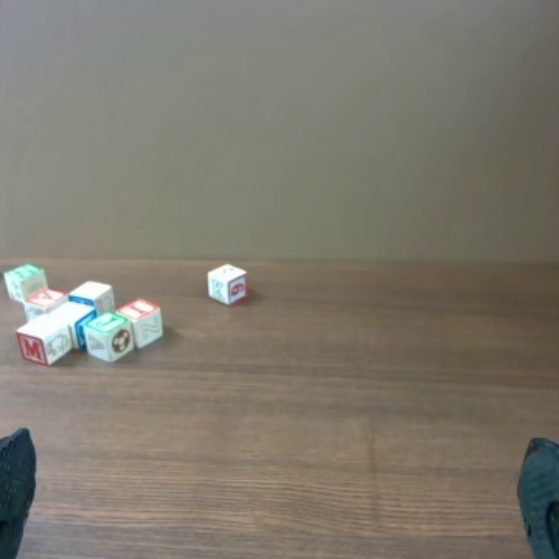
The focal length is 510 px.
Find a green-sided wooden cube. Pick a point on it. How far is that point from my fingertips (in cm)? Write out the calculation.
Where the fingertips would meet: pixel (276, 462), depth: about 9.5 cm
Green-sided wooden cube: pixel (107, 328), depth: about 42.9 cm
Forward = object depth - fingertip depth = 42.9 - 9.5 = 33.4 cm
Right of the fingertips: about -14.5 cm
Down from the fingertips: about 0.8 cm
Straight-line distance = sqrt(forward^2 + right^2 + down^2) = sqrt(33.4^2 + (-14.5)^2 + 0.8^2) = 36.4 cm
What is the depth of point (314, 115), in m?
0.569
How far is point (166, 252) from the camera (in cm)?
64.2
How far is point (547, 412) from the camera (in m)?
0.380
